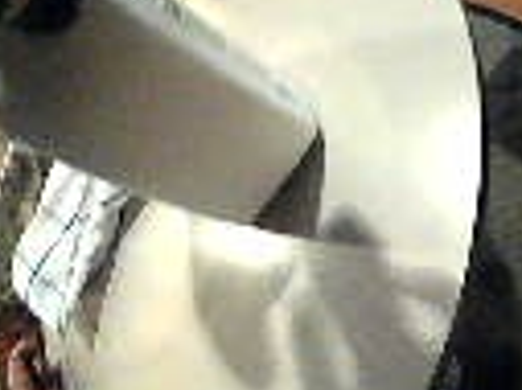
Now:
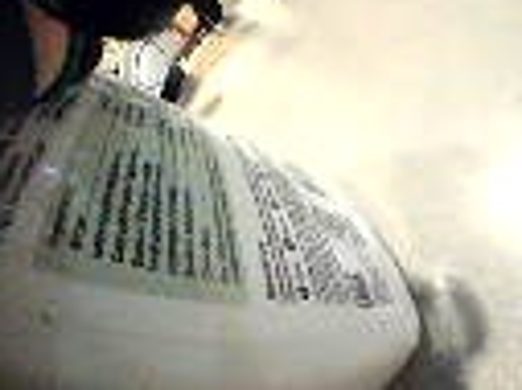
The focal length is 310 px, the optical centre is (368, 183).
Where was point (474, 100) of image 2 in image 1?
[304, 9]
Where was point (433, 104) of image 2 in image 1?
[287, 13]
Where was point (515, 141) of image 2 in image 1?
[314, 22]
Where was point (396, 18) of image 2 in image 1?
out of view
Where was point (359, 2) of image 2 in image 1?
out of view
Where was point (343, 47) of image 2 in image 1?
out of view
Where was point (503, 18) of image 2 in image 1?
out of view
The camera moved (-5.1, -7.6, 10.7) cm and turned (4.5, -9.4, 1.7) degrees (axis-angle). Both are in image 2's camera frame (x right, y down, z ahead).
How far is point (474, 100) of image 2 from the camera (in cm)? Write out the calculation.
Match in image 1: (304, 9)
Lens distortion: too large to triangulate
Depth by eye ~ 10.4 cm
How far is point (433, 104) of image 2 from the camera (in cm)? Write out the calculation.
Match in image 1: (287, 13)
Lens distortion: too large to triangulate
Depth by eye ~ 11.3 cm
